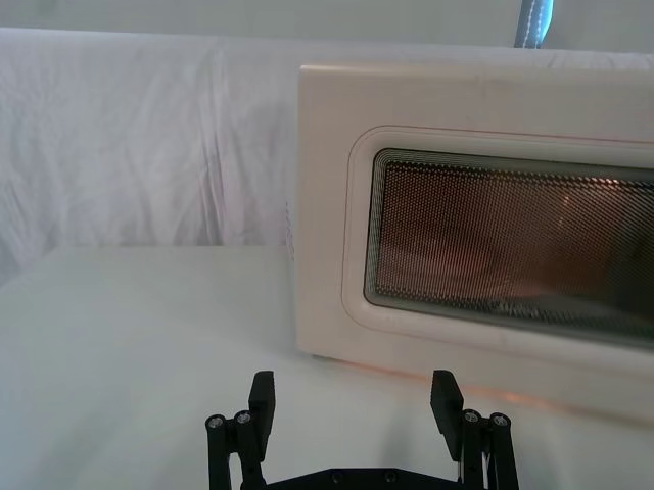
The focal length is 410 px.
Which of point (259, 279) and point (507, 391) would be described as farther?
point (259, 279)

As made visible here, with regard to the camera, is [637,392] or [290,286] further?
[290,286]

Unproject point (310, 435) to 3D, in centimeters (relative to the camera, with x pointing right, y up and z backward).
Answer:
(-1.4, -13.8, -29.3)

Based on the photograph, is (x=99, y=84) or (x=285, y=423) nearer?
(x=285, y=423)

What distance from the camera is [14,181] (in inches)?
24.56

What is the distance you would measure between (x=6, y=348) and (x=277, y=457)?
289 mm

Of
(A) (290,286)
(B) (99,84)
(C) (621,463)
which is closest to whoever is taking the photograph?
(C) (621,463)

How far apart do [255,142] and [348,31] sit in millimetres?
368

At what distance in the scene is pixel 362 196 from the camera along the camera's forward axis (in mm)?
306

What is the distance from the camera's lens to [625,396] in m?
0.310

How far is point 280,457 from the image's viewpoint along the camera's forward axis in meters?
0.275

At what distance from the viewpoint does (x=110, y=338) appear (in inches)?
15.58

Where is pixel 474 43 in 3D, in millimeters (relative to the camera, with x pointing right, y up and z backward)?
(305, 428, -847)

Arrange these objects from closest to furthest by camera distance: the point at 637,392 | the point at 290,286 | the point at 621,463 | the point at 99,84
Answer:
the point at 621,463, the point at 637,392, the point at 290,286, the point at 99,84

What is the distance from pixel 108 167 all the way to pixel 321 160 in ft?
1.589

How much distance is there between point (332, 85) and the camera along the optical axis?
0.891 ft

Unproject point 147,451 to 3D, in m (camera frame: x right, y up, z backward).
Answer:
(-0.125, -0.142, -0.275)

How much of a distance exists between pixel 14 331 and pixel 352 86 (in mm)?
403

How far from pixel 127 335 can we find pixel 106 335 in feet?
0.063

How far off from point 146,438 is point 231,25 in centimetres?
77.7

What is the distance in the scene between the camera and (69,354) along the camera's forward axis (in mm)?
370

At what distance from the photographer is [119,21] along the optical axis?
0.776 m

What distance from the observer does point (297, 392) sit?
334mm
